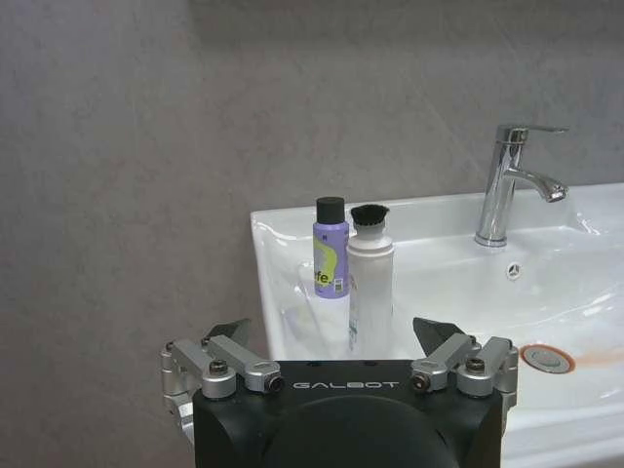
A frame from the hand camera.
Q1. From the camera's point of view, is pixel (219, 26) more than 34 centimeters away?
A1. yes

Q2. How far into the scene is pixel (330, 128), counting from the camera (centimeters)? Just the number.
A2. 59.5

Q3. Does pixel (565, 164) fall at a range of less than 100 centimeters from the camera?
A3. yes

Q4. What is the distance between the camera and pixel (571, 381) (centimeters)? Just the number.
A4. 51.4

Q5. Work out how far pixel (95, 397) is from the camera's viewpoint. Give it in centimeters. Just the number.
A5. 67.0

